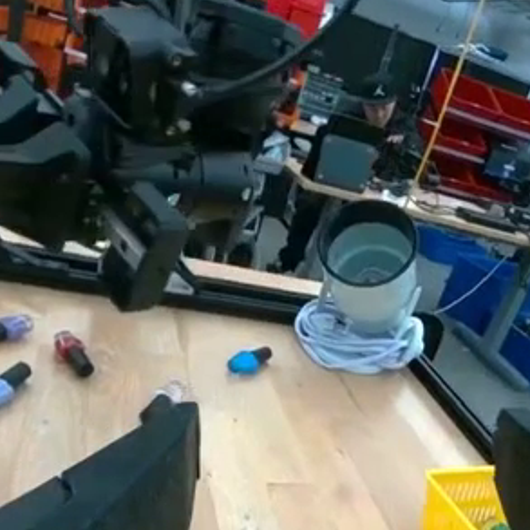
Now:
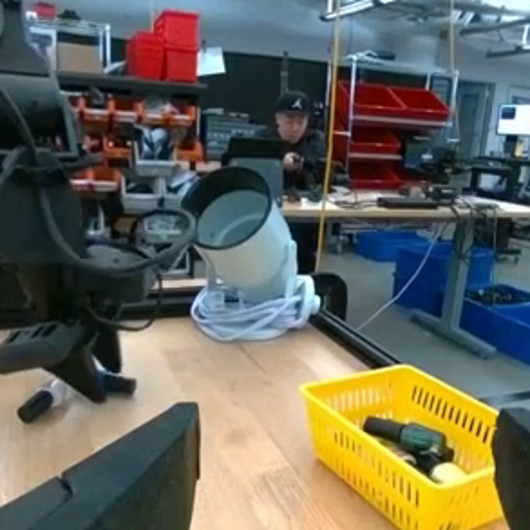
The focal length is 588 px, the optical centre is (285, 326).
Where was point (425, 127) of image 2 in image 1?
[516, 137]
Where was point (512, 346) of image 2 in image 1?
out of view
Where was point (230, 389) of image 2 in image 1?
[334, 431]
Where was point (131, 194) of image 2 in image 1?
hidden
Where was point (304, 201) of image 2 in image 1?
[386, 193]
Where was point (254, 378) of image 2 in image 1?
[356, 422]
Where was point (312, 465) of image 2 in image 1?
out of view
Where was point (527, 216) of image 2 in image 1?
out of view
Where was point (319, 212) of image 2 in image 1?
[398, 208]
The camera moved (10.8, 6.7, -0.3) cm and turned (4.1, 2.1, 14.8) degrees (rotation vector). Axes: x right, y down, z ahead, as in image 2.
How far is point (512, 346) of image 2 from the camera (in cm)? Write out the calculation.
In image 1: out of view, so can't triangulate
Estimated depth ≈ 289.8 cm
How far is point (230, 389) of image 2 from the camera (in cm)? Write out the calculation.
In image 1: (334, 431)
Lens distortion: small
Corrected for the turn = (334, 431) rotated by (-4.1, -2.1, -14.8) degrees = (344, 461)
Disparity in x = 344 − 230 = 114 px
Pixels from centre = 344 − 285 = 59 px
Depth = (focal length × move right − pixels from centre × move ahead) / disparity = (588 × 10.8 − 59 × (-0.3)) / 114 = (6350.4 − (-17.7)) / 114 = 6368.1 / 114 = 55.9 cm
